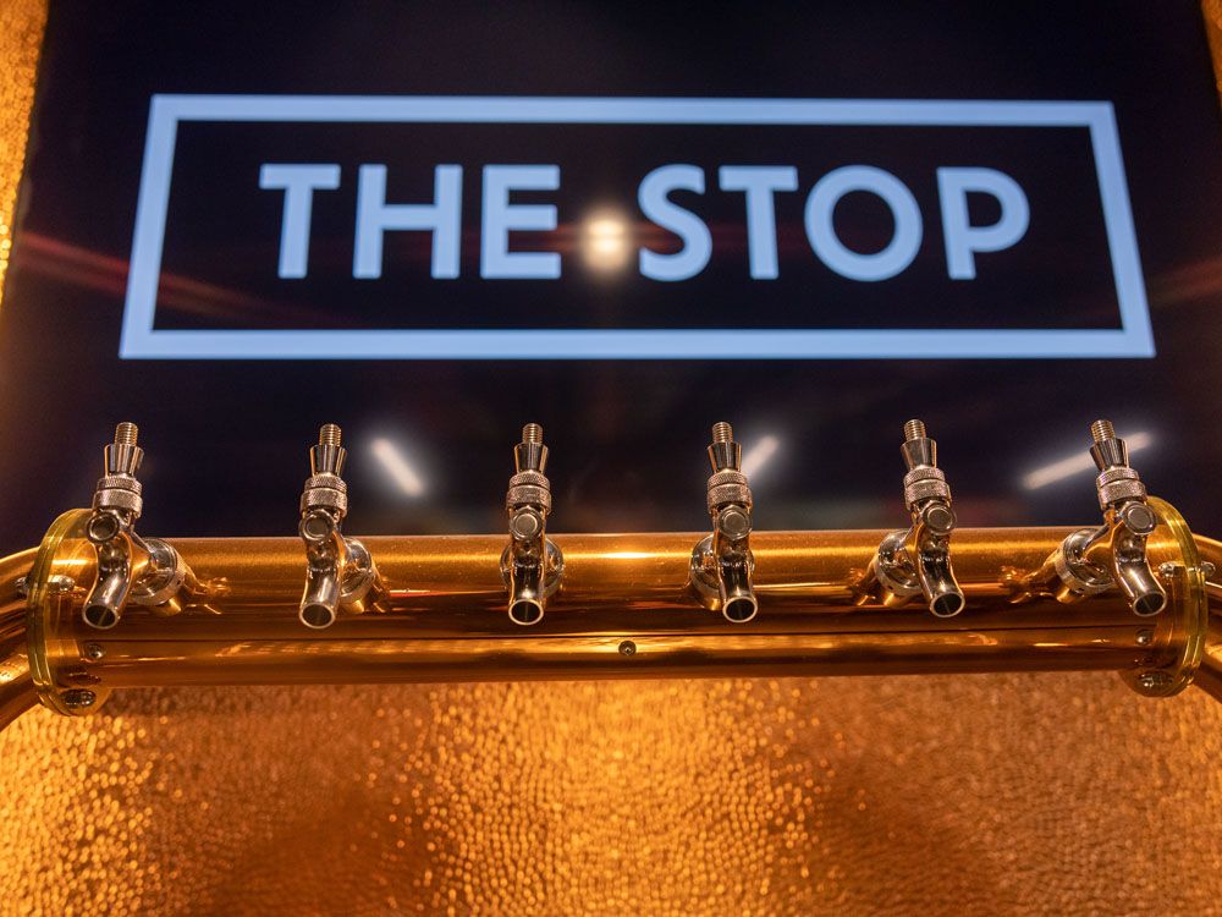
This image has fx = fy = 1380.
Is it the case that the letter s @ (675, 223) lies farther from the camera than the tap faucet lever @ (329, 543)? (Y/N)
Y

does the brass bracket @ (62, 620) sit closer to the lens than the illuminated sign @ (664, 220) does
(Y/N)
Y

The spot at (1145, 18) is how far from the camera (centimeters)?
124.5

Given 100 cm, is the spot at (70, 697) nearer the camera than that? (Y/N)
Y

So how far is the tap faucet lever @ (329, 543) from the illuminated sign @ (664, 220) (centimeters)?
50.2

